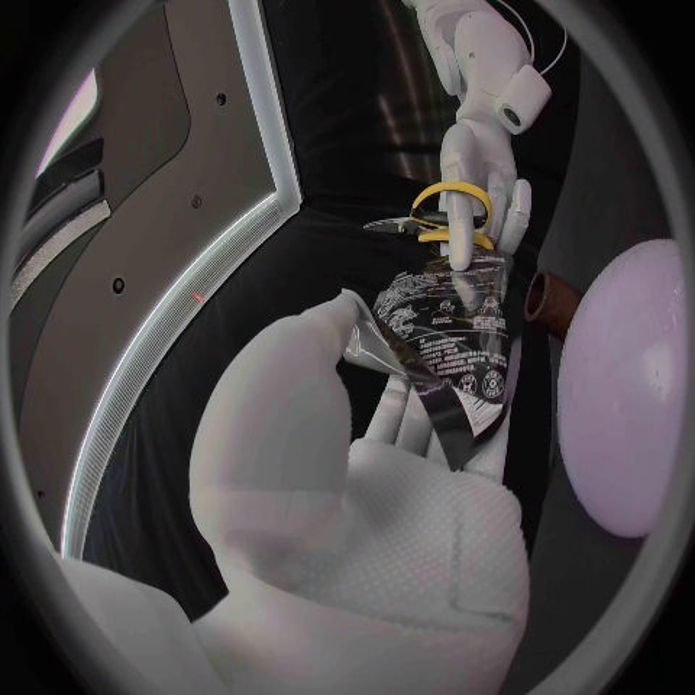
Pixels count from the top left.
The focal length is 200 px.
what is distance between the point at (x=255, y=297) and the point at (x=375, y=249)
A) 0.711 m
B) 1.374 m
A)
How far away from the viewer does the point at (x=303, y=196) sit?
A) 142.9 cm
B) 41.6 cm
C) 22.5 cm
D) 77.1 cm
A)
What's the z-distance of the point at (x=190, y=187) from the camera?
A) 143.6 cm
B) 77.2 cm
B)
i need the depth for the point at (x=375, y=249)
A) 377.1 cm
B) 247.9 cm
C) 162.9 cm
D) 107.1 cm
D)
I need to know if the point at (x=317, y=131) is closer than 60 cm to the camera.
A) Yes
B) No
B)
